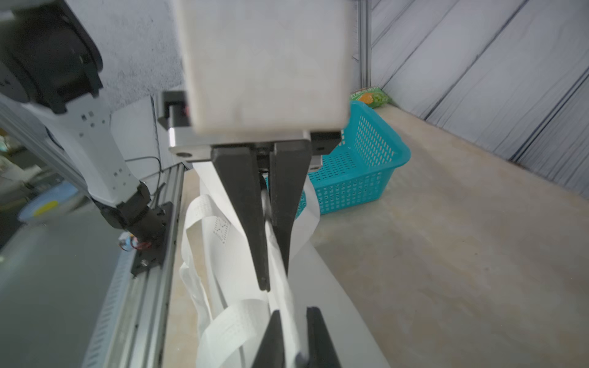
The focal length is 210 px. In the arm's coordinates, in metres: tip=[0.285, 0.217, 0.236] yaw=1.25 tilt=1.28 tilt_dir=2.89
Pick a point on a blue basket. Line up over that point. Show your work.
Blue basket: pixel (350, 180)
Where the gripper would land: below the picture
Offset right in the picture ≈ 0.066 m
Offset up in the picture ≈ 0.227 m
Picture right, in the arm's axes = (cos(yaw), sin(yaw)) = (cos(1.25), sin(1.25)) = (0.315, 0.949)
Picture up, in the arm's axes = (-sin(yaw), cos(yaw)) = (-0.949, 0.315)
Move = offset right × picture right + offset up × picture up = 0.066 × (0.315, 0.949) + 0.227 × (-0.949, 0.315) = (-0.195, 0.134) m
New position = tip + move = (0.285, 0.217) + (-0.195, 0.134) = (0.090, 0.351) m
Distance to move = √((-0.195)² + 0.134²) = 0.237 m
Lined up to begin with (within 0.02 m)? 0.237 ≥ 0.02, so no
